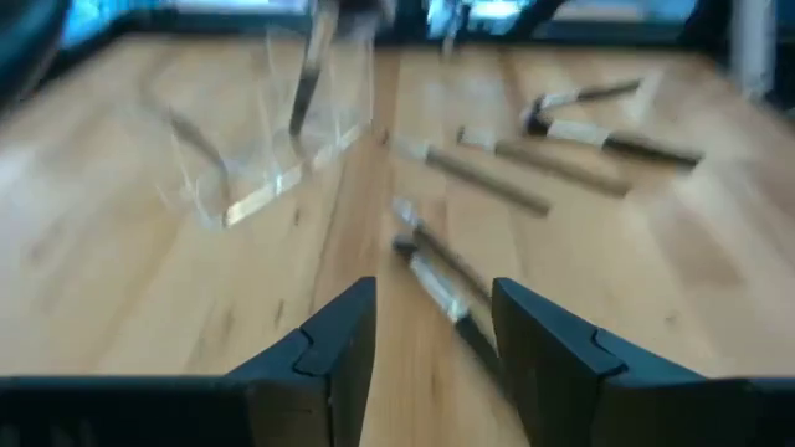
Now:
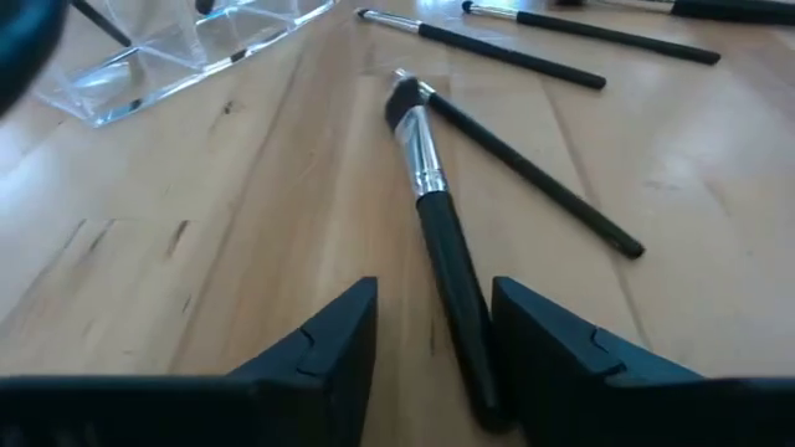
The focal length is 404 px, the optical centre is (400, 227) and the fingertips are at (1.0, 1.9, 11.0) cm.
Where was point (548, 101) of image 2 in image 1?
[510, 222]
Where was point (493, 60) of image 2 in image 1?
[477, 184]
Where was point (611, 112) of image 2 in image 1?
[552, 234]
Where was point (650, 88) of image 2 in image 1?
[580, 215]
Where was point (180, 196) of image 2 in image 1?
[272, 286]
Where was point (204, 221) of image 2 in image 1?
[293, 304]
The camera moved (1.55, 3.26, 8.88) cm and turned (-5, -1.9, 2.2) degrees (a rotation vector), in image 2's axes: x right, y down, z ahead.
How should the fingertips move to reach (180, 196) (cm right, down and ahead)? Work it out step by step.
Same point in image 1: (272, 286)
Lens distortion: small
With the camera's turn undone = (272, 286) rotated by (5, 1.9, -2.2) degrees = (289, 254)
Parallax in x = 289 - 180 = 109 px
Pixels from centre = 289 - 400 = -111 px
Depth = (focal length × move right - pixels from centre × move ahead) / parallax = (404 × 1.55 - (-111) × 8.88) / 109 = (626.2 - (-985.68)) / 109 = 1611.88 / 109 = 14.8 cm
Right of the camera = (x - centre x) × depth / focal length = (180 - 400) × 14.8 / 404 = -8.1 cm
Down from the camera = (y - centre y) × depth / focal length = (196 - 227) × 14.8 / 404 = -1.1 cm
From the fingertips = (right, down, depth) - fingertips = (-8.1, -1.1, 14.8) - (1.0, 1.9, 11.0) = (-9.1, -3.0, 3.8) cm
Between the fingers? no
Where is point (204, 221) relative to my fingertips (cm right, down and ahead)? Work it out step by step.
Same point in image 1: (293, 304)
Lens distortion: small
With the camera's turn undone = (293, 304) rotated by (5, 1.9, -2.2) degrees = (311, 271)
Parallax in x = 311 - 204 = 107 px
Pixels from centre = 311 - 400 = -89 px
Depth = (focal length × move right - pixels from centre × move ahead) / parallax = (404 × 1.55 - (-89) × 8.88) / 107 = (626.2 - (-790.32)) / 107 = 1416.52 / 107 = 13.2 cm
Right of the camera = (x - centre x) × depth / focal length = (204 - 400) × 13.2 / 404 = -6.4 cm
Down from the camera = (y - centre y) × depth / focal length = (221 - 227) × 13.2 / 404 = -0.2 cm
From the fingertips = (right, down, depth) - fingertips = (-6.4, -0.2, 13.2) - (1.0, 1.9, 11.0) = (-7.4, -2.1, 2.2) cm
Between the fingers? no
